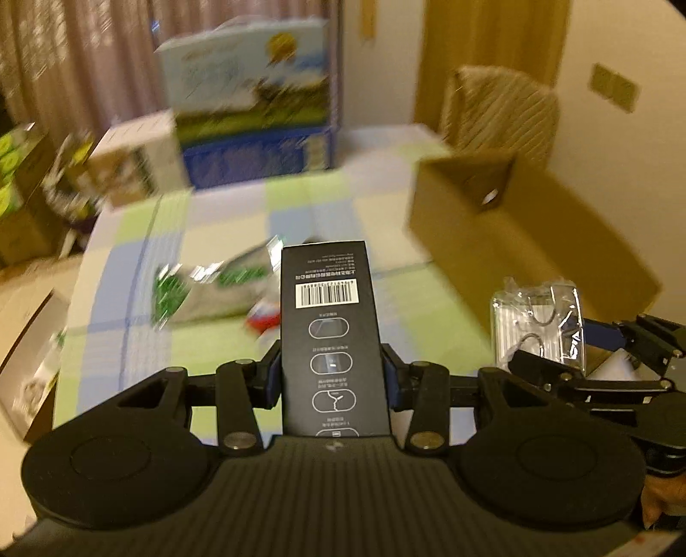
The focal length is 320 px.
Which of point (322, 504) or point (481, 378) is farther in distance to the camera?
point (481, 378)

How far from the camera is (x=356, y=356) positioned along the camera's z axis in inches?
5.06

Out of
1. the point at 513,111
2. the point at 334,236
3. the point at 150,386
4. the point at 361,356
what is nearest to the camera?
the point at 150,386

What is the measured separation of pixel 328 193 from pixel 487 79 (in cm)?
55.4

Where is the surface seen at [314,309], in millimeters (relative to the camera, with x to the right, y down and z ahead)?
(-9, 17, 141)

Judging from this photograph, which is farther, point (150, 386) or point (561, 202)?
point (561, 202)

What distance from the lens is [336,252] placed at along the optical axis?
0.158m

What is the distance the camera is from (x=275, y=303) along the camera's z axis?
364 mm

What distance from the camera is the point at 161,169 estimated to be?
518 mm

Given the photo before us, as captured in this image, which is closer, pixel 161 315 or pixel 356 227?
pixel 161 315

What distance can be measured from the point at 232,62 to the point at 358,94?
35.11 inches

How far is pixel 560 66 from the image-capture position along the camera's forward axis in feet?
2.169

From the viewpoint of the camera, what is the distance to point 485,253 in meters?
0.327

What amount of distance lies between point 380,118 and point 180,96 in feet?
2.459

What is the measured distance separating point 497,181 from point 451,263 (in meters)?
0.215

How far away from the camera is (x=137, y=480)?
0.041 m

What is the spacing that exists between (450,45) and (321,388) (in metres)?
0.840

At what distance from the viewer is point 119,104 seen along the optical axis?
1.162 meters

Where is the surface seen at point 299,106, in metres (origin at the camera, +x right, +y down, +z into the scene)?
(-0.060, -0.286, 0.500)

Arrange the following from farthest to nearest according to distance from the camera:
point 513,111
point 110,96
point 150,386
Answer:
point 110,96, point 513,111, point 150,386

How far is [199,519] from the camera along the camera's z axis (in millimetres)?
37

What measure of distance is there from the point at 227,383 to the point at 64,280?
42.39 inches

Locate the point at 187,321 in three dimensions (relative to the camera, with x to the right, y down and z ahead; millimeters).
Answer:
(-191, 66, 384)
